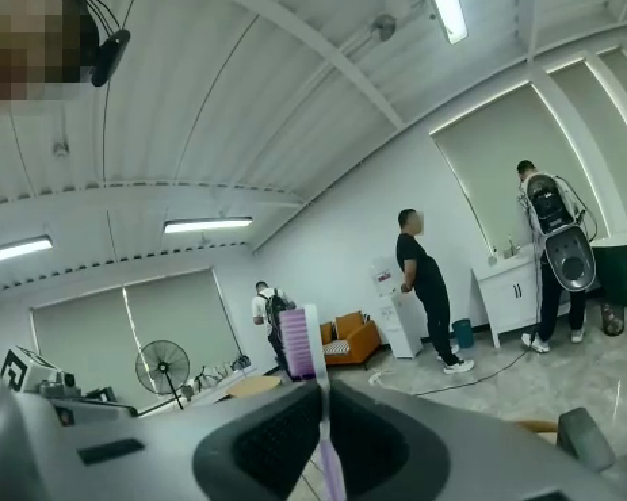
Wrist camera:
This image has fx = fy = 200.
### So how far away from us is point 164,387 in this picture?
215.8 cm

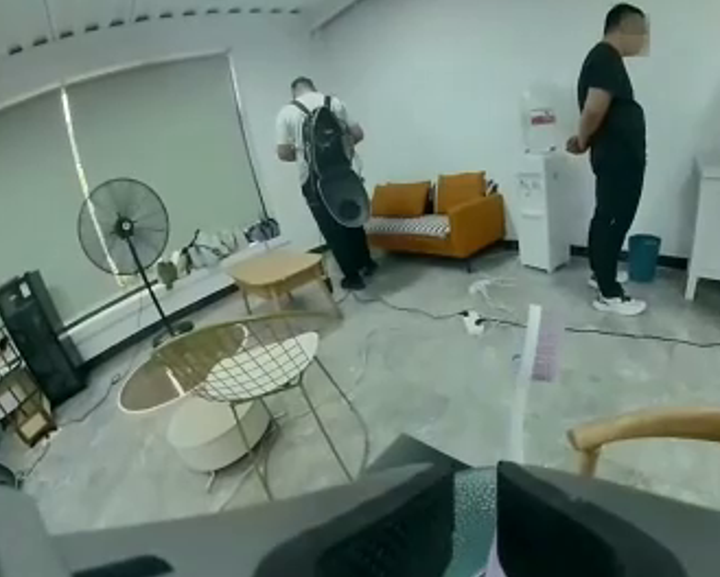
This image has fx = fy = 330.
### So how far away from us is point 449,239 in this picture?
239.7 cm

